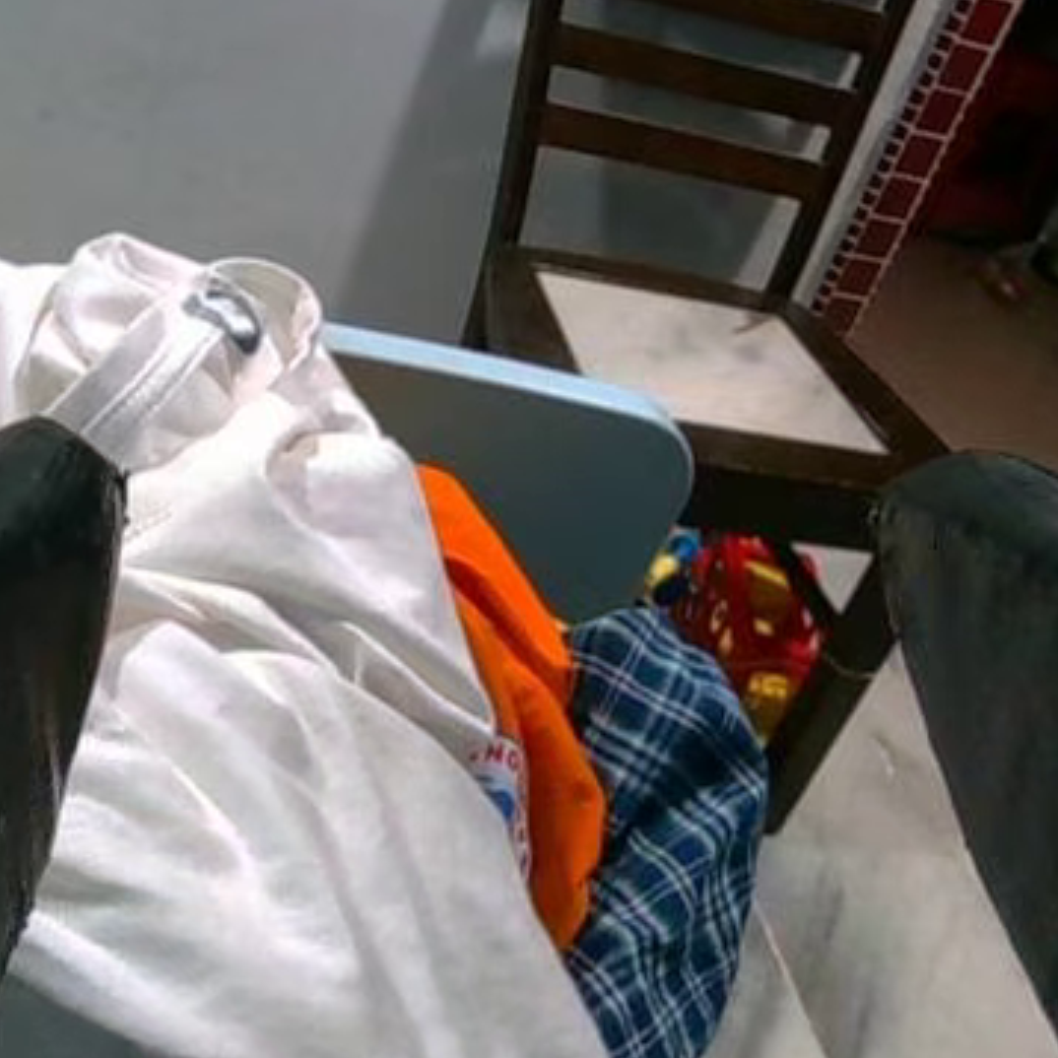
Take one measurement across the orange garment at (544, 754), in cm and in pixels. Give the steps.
Real size ≈ 14.8 cm
Endpoints: (478, 508), (587, 913)
Size in pixels = √((587 - 478)² + (913 - 508)²) = 419 px
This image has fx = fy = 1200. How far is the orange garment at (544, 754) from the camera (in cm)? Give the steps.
Depth = focal length × real size / size in pixels = 1200 × 14.8 / 419 = 42.4 cm
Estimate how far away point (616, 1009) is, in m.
0.339
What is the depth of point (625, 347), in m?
1.065
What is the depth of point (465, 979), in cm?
25.3
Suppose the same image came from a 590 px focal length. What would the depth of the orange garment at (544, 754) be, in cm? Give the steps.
Depth = focal length × real size / size in pixels = 590 × 14.8 / 419 = 20.8 cm
